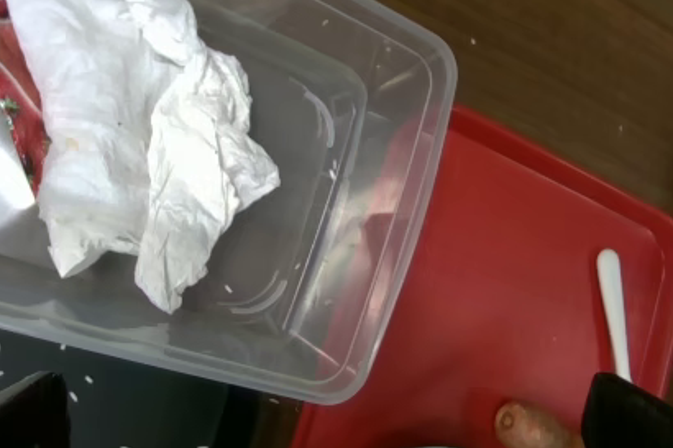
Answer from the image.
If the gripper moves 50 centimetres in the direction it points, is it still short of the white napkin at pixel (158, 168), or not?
No

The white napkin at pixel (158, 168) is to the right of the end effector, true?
No

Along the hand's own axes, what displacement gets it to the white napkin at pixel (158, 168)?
Left by 9.1 centimetres, down by 3.2 centimetres and forward by 19.5 centimetres

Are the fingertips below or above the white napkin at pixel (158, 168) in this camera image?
Below

